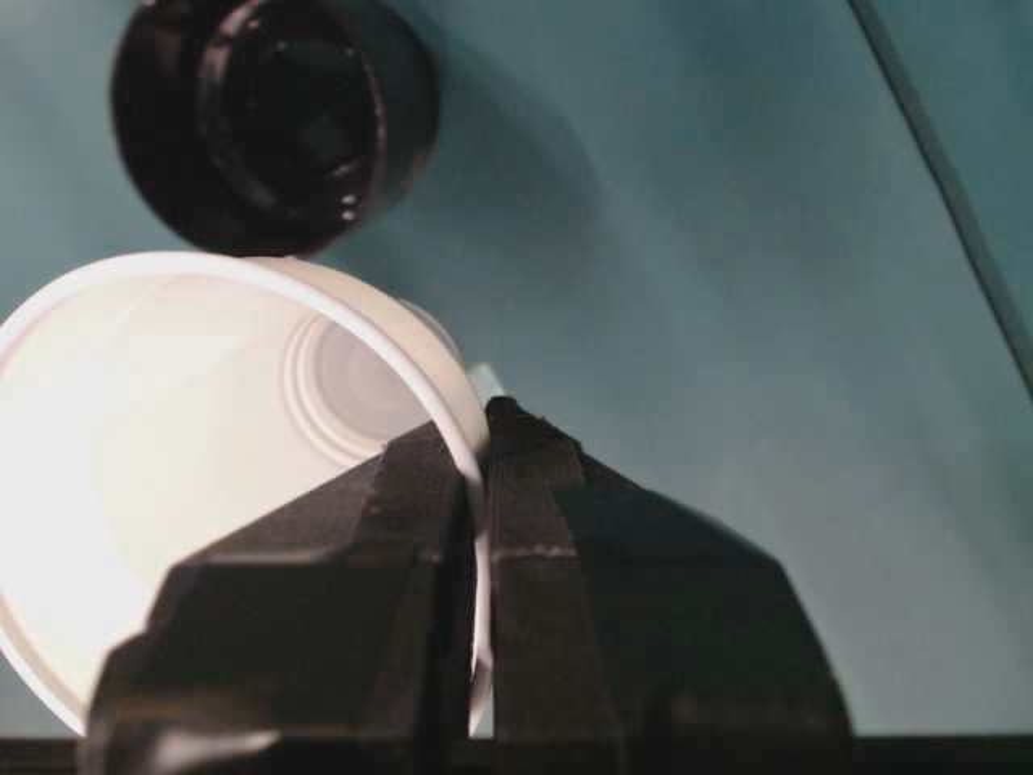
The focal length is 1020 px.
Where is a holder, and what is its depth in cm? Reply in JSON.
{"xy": [276, 121], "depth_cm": 30.2}
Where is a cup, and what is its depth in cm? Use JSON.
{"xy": [179, 454], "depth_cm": 15.2}
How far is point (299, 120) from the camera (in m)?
0.304
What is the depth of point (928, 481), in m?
0.323
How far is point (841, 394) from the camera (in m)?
0.318
